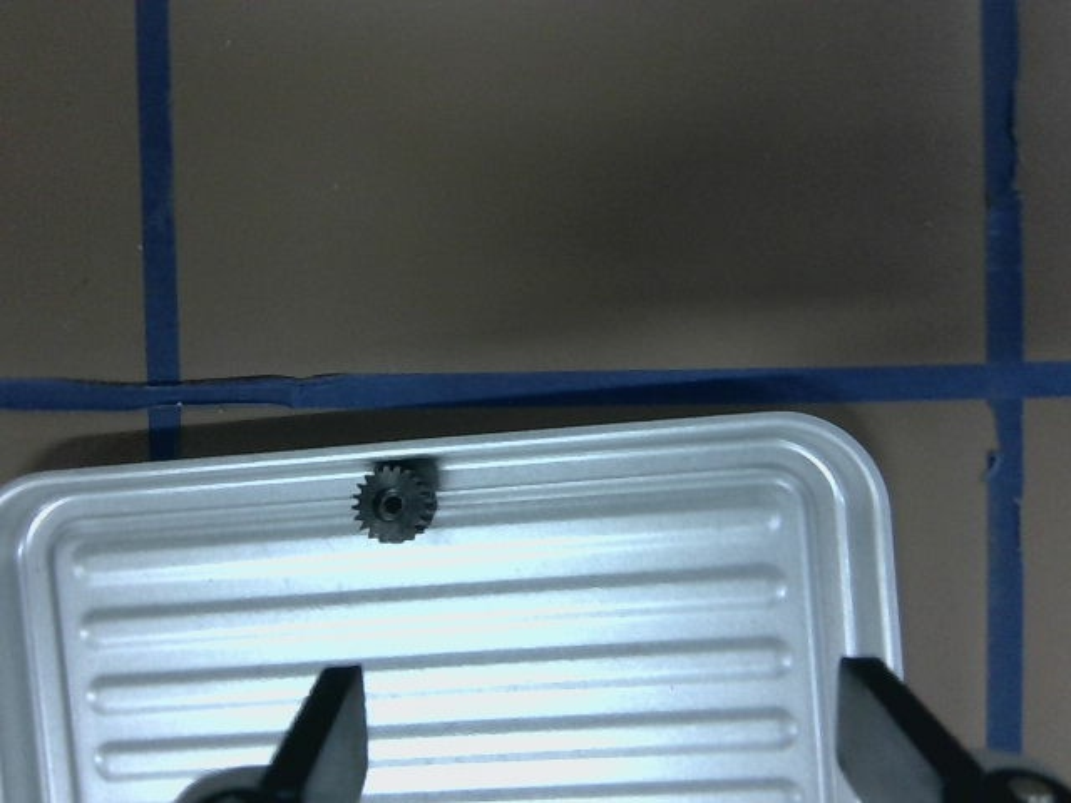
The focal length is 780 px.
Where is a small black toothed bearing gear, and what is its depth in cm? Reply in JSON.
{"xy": [395, 506], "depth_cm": 21.9}
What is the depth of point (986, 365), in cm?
21.6
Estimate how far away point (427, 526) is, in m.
0.223
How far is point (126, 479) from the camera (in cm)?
22.2
